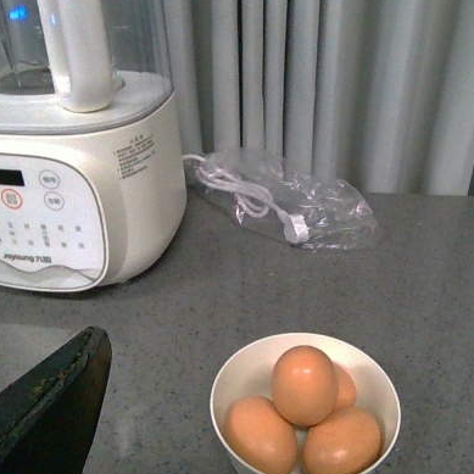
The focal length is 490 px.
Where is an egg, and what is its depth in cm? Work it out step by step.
Location: (305, 386)
Endpoints: (304, 345), (304, 425)
Size in the image = 425 − 345 = 80 px
Real size ≈ 4.7 cm
Distance = focal length × real size ÷ size in the image = 490 × 4.7 ÷ 80 = 28.8 cm
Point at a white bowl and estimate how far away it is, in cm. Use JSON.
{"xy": [246, 373], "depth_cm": 34.0}
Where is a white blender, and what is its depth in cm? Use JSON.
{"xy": [59, 182], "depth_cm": 38.0}
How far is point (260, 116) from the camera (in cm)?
63.4
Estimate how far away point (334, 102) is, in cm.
61.2
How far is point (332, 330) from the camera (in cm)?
42.9
